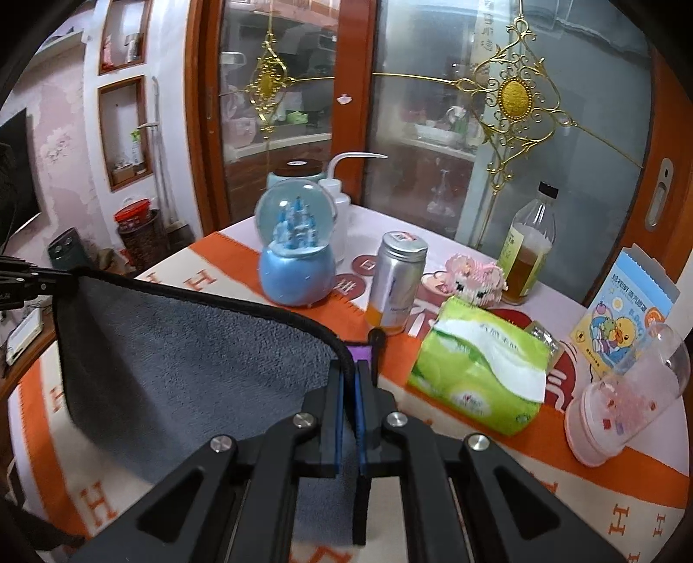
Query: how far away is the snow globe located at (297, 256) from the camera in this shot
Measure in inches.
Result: Around 11.8 inches.
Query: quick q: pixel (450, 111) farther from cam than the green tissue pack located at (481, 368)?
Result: Yes.
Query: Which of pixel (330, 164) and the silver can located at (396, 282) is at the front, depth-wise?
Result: I'd say the silver can located at (396, 282).
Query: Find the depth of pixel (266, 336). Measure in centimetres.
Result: It's about 12.8 centimetres away.
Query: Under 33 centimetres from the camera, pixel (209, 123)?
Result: No.
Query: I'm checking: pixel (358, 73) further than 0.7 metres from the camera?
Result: No.
